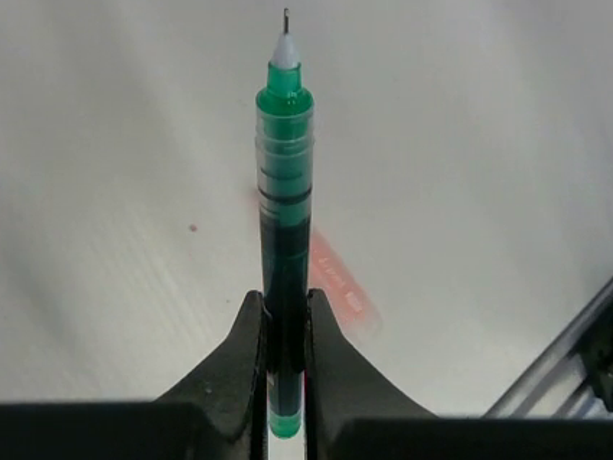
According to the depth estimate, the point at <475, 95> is 37.7 centimetres from the camera.
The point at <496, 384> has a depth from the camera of 38.4 centimetres.
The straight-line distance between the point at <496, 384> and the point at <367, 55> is 23.2 centimetres.
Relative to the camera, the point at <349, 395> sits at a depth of 8.2 centimetres.
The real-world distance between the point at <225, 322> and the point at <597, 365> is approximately 30.5 centimetres.
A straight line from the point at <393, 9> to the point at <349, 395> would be 30.5 centimetres long.
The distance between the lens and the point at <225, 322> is 27.7 centimetres.
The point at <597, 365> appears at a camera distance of 42.8 centimetres.
